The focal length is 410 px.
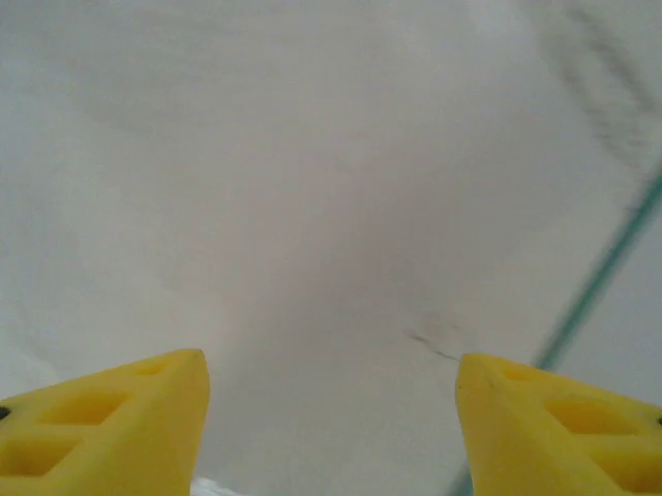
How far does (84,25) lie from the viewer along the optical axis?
122mm

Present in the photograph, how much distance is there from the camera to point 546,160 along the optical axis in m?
0.14

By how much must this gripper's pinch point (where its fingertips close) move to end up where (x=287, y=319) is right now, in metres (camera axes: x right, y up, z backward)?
(-0.014, 0.006, -0.033)

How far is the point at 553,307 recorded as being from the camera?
0.14 meters

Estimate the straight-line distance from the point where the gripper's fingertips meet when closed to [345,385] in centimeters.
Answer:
3.8

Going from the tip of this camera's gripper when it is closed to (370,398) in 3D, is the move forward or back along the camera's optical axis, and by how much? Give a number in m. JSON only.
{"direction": "forward", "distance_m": 0.035}

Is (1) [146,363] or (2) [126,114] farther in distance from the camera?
(2) [126,114]

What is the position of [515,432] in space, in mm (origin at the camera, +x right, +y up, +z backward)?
(31, -31, -66)

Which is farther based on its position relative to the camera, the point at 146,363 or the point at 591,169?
the point at 591,169

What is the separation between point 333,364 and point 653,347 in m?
0.11

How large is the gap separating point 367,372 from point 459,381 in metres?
0.04

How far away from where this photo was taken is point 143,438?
0.213 feet

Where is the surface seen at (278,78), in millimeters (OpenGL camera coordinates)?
(-16, 53, -127)

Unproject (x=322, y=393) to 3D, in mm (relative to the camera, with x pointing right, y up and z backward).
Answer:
(-2, -47, -129)

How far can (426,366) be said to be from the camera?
0.13 m

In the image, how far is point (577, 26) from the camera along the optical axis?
0.14 metres

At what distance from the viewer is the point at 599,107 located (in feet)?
0.45

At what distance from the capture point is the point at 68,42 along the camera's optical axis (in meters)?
0.12

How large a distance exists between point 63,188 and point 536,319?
157 mm

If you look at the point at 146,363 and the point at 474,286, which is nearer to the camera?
the point at 146,363

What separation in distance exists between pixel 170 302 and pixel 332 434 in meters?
0.07

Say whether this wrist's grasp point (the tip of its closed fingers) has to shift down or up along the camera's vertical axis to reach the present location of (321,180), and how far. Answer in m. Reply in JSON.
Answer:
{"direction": "up", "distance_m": 0.051}

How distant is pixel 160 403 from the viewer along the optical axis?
0.07m

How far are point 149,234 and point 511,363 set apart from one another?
106mm

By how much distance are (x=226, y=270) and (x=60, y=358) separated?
5.7cm
